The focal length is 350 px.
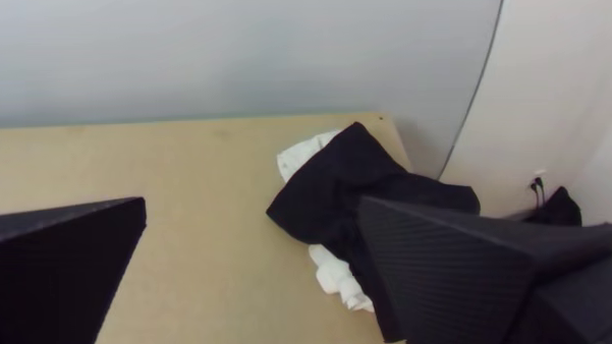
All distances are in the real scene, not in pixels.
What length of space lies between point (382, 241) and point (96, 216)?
77 millimetres

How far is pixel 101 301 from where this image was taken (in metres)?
0.076

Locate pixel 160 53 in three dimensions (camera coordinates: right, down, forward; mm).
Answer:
(-263, -213, 570)

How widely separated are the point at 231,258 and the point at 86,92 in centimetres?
46.2

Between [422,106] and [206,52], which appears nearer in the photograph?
[206,52]

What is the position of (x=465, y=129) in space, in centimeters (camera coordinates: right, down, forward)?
(44.0, -10.0, 88.3)

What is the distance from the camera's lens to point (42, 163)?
521 millimetres

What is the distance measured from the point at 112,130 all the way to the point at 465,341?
0.673 meters

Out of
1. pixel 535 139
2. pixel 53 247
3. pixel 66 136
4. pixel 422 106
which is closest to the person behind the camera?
pixel 53 247

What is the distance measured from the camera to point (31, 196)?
47.2 centimetres

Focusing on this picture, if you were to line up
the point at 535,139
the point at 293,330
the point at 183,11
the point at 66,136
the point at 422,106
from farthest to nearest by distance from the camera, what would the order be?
the point at 535,139 → the point at 422,106 → the point at 66,136 → the point at 183,11 → the point at 293,330

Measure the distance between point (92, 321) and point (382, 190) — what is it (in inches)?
16.40

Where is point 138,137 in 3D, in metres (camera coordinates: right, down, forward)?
(-0.303, -0.057, 0.585)

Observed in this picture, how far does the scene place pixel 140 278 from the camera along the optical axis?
1.374ft

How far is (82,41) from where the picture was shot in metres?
0.514

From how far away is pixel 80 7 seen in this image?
0.465m

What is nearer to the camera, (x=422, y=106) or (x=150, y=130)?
(x=150, y=130)

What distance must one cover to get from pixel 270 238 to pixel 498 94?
0.703 metres

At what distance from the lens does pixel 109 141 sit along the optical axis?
1.881ft

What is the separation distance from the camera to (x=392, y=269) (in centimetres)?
9.5

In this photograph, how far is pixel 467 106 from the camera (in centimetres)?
82.3

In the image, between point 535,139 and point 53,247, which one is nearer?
point 53,247

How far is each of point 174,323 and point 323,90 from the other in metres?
0.517
